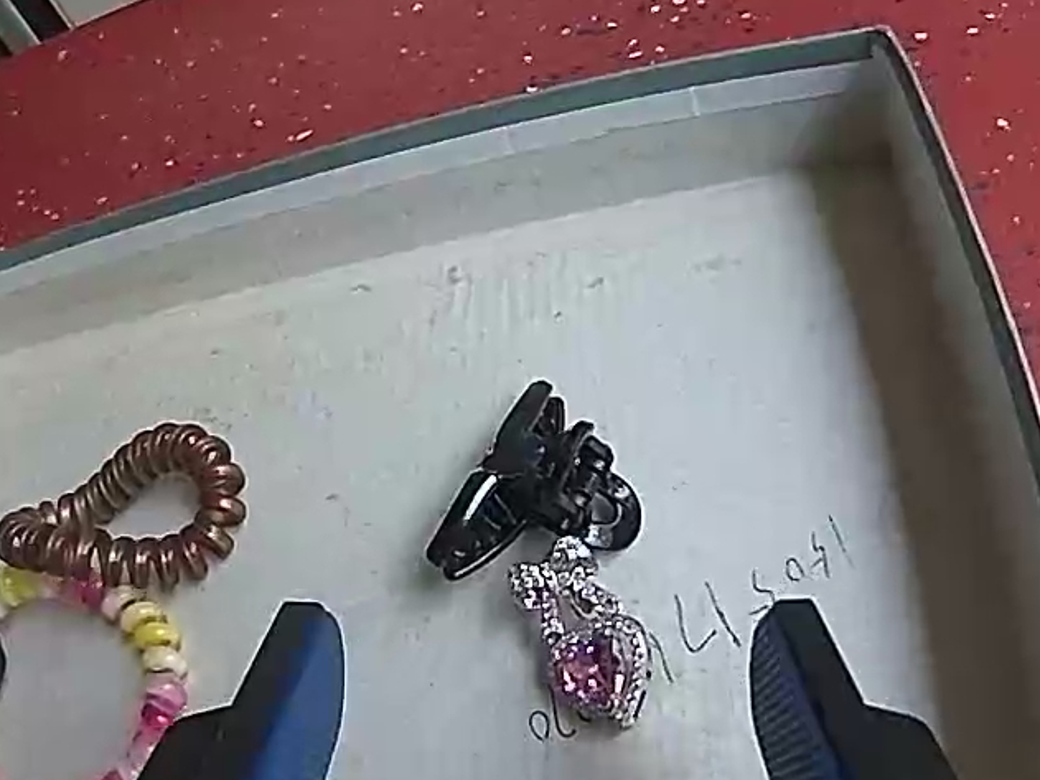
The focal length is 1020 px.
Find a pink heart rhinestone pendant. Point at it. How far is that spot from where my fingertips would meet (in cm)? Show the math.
Where the fingertips would meet: pixel (550, 654), depth ≈ 12.9 cm
Pink heart rhinestone pendant: pixel (592, 648), depth ≈ 16.5 cm
Ahead = object depth - fingertip depth = 16.5 - 12.9 = 3.6 cm
Right of the fingertips ≈ 0.7 cm
Down from the fingertips ≈ 0.9 cm
Total distance = √(ahead² + right² + down²) = √(3.6² + 0.7² + 0.9²) = 3.8 cm
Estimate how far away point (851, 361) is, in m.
0.19
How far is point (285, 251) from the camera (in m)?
0.25
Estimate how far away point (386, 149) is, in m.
0.22
